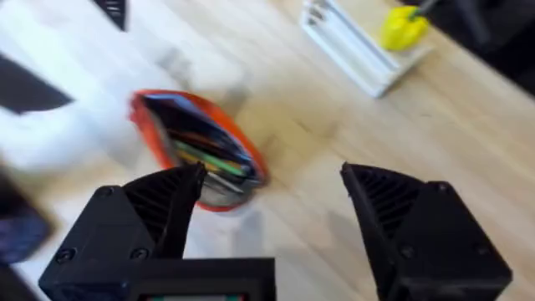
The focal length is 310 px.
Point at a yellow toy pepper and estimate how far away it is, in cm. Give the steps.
Position in the image: (405, 25)
Endpoints: (386, 20), (420, 37)
Span in the image = sqrt((420 - 386)**2 + (37 - 20)**2) = 38 px
Actual span ~ 5.5 cm
Depth = focal length * actual span / span in the image = 310 * 5.5 / 38 = 44.9 cm
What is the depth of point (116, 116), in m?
0.505
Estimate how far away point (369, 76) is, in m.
0.521
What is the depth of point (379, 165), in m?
0.492
